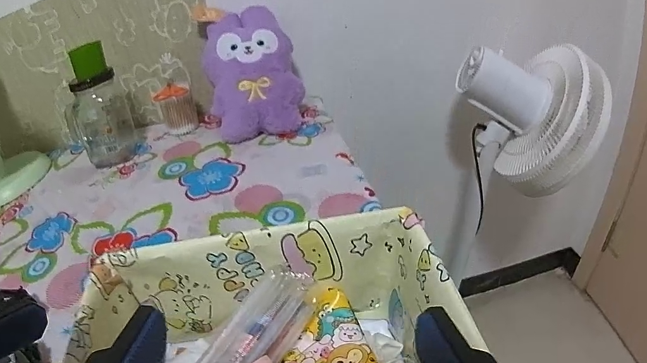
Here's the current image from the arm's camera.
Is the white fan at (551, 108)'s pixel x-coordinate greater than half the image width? yes
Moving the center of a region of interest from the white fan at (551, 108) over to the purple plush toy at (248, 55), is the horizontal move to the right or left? left
